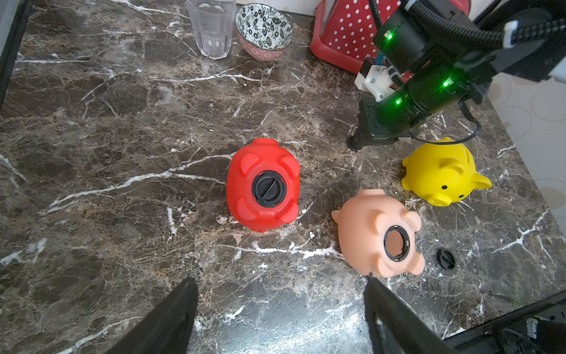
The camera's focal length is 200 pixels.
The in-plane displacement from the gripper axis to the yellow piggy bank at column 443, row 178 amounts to 27.8 cm to the right and 6.7 cm down.
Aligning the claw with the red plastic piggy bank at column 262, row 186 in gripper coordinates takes 2.2 cm to the left and 3.3 cm down.
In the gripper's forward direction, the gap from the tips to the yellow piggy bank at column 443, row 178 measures 23.8 cm.
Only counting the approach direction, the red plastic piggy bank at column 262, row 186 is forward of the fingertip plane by 15.3 cm.
